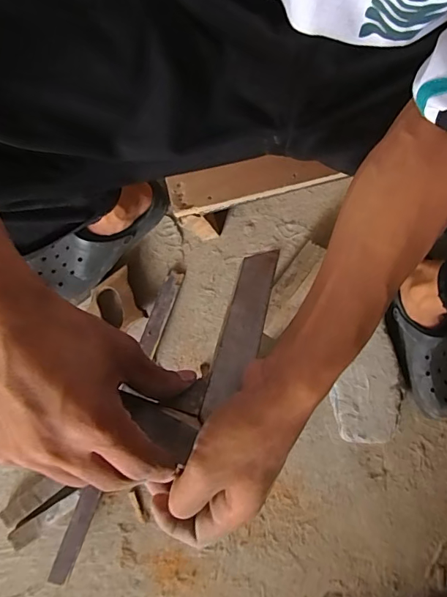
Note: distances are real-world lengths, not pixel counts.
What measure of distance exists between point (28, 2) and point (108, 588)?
81.5 centimetres

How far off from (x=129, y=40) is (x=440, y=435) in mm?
719

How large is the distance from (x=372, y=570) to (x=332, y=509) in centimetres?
11.0

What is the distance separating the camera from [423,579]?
70.2 cm

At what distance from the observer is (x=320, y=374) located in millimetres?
263

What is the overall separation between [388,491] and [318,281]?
0.56 meters

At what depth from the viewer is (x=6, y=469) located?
2.559ft

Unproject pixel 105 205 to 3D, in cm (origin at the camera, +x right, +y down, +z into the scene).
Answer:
(-16.2, -13.7, 61.4)

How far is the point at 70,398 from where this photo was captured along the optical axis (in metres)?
0.23

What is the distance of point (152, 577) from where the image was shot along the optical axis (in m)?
0.76

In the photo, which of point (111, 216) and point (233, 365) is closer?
point (233, 365)

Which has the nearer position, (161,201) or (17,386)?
(17,386)

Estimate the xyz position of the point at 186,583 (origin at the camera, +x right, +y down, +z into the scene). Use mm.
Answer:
(-50, 451, 749)

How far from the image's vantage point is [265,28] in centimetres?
32.1

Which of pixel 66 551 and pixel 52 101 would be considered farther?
pixel 66 551

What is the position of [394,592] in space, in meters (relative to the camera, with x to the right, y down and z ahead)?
(0.280, 0.464, 0.705)

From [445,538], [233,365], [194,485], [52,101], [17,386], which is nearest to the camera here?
[17,386]

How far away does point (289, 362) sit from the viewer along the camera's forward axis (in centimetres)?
27.7

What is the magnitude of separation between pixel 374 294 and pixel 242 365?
0.11 meters

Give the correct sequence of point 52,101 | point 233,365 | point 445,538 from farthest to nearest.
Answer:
point 445,538
point 52,101
point 233,365

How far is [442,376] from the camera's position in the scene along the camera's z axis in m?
0.64

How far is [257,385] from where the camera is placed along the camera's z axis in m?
0.28

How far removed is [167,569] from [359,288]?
67.0 cm
